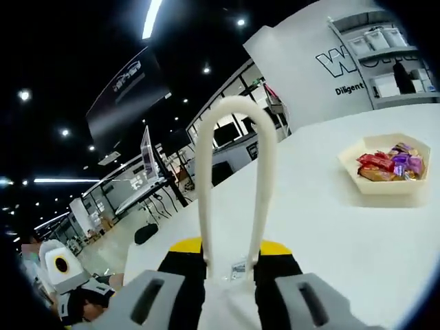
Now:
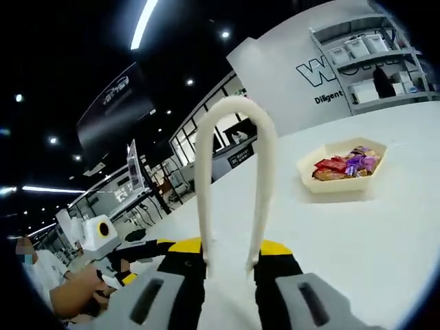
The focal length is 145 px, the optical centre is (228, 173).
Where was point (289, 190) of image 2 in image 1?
[330, 188]
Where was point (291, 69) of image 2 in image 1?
[311, 58]
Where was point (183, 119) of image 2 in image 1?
[200, 108]
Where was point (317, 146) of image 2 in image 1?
[349, 138]
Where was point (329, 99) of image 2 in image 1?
[350, 91]
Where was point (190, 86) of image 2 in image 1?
[206, 75]
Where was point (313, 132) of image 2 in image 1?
[341, 123]
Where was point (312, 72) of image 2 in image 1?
[332, 62]
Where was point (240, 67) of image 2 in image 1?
[257, 56]
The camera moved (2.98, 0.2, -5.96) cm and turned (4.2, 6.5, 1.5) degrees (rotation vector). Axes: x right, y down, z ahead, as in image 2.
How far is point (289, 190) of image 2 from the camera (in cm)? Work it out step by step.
Match in image 1: (330, 188)
Lens distortion: too large to triangulate
Estimated depth ~ 28.8 cm
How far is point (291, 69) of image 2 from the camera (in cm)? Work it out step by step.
Match in image 1: (311, 58)
Lens distortion: too large to triangulate
Estimated depth ~ 180.9 cm
